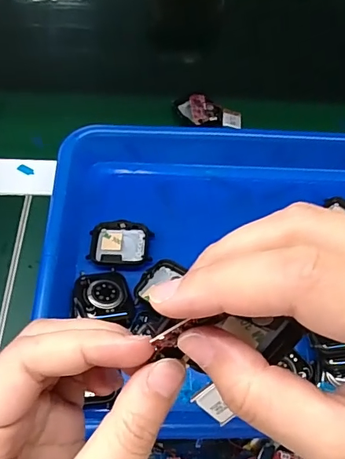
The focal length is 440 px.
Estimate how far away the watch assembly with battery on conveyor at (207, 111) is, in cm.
43.2
